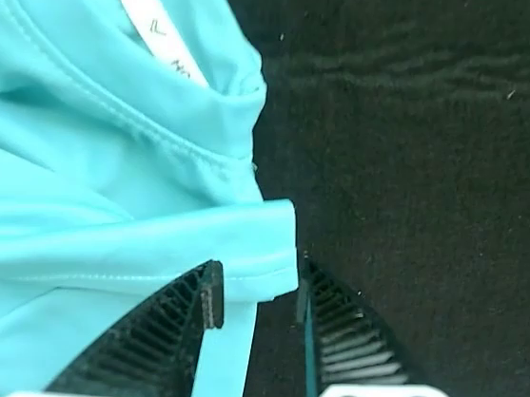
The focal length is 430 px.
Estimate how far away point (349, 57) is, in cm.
16.0
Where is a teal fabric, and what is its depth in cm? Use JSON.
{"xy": [96, 172], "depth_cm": 14.8}
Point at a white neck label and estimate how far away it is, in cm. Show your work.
Location: (141, 1)
Endpoints: (145, 41), (174, 25)
Size in pixels = sqrt((174 - 145)^2 + (41 - 25)^2) = 33 px
Real size: about 1.1 cm
Distance = focal length * real size / size in pixels = 430 * 1.1 / 33 = 14.3 cm
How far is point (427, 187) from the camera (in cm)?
17.3
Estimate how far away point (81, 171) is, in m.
0.147
